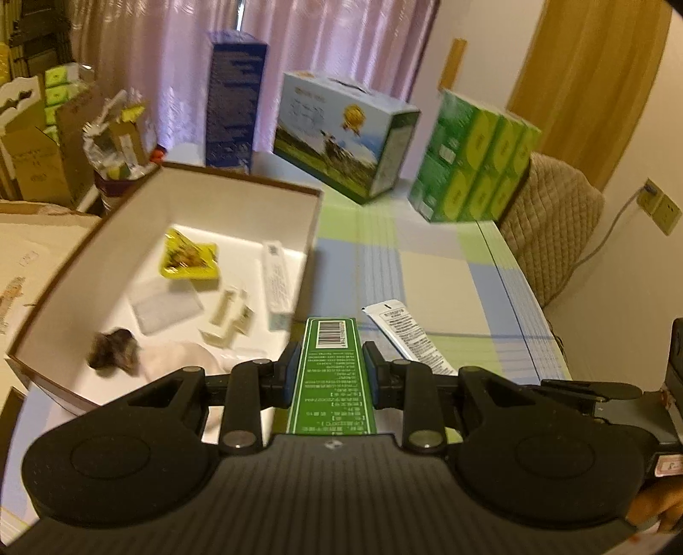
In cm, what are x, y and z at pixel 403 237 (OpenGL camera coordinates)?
(12.5, 6.2, -58.6)

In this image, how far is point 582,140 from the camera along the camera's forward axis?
658mm

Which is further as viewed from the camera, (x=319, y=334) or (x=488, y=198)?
(x=488, y=198)

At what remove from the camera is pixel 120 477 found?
0.130 ft

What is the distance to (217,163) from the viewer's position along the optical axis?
0.515 meters

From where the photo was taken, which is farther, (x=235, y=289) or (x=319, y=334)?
(x=235, y=289)

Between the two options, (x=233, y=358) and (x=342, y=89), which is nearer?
(x=233, y=358)

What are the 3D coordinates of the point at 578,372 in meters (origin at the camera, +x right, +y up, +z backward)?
(0.813, -0.342, -0.799)

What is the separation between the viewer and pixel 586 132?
2.095 feet

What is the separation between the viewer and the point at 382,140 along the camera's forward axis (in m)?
0.528

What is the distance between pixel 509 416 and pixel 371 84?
5.002 ft

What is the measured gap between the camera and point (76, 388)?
25.2 centimetres

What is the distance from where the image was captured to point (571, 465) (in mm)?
41

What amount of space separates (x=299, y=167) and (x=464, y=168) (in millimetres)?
351

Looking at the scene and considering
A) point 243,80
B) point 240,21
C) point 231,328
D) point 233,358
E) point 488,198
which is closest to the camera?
point 233,358

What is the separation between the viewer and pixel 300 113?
0.601m

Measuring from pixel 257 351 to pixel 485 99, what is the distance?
833 mm

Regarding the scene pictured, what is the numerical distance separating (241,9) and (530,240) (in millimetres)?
1434

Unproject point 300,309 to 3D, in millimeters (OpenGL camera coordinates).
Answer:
(-47, -51, -420)

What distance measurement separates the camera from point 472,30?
0.733m

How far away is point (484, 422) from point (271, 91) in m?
1.523

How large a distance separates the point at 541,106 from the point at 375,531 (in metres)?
0.888

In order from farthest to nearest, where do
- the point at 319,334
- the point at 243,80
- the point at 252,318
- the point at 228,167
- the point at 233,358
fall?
the point at 228,167 > the point at 243,80 > the point at 252,318 > the point at 233,358 > the point at 319,334
